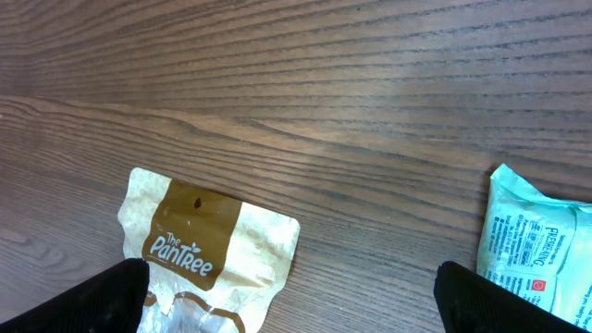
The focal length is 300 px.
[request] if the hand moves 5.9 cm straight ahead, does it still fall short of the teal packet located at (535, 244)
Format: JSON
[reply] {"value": false}
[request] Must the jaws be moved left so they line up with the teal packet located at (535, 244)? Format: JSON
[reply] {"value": false}
